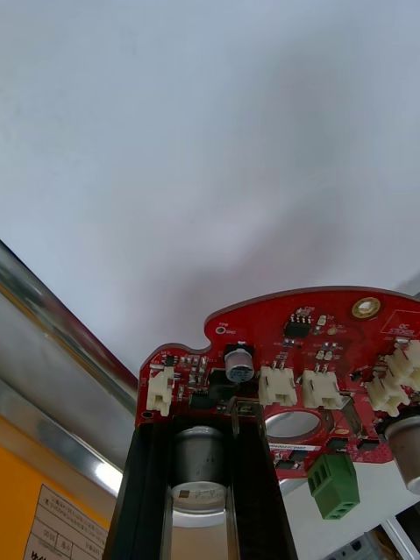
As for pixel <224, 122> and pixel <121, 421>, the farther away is pixel <121, 421>.
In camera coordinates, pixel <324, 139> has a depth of 4.9 in.
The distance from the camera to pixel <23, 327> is 5.0 in.
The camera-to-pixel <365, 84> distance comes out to 4.8 in.
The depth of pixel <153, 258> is 5.1 in.
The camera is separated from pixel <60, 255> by 4.8 in.
